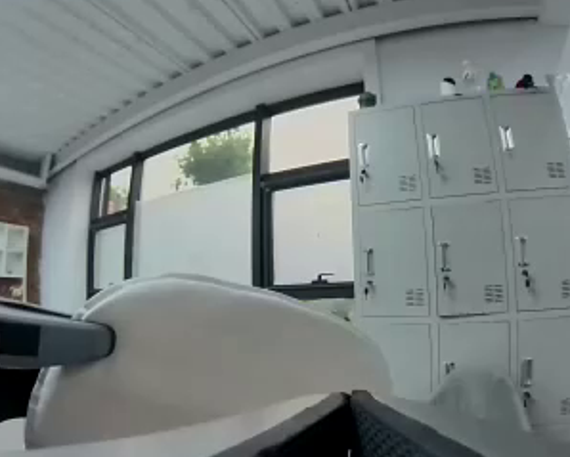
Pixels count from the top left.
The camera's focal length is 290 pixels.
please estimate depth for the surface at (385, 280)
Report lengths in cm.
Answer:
Depth: 107 centimetres.
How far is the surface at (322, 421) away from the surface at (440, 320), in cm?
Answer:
106 centimetres or so.
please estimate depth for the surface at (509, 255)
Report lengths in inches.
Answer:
Roughly 34 inches from the viewpoint.
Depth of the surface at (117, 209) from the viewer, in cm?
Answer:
The surface at (117, 209) sits about 358 centimetres away.
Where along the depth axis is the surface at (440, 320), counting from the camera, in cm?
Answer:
The surface at (440, 320) sits about 94 centimetres away.
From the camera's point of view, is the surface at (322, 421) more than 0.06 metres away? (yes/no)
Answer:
Yes.
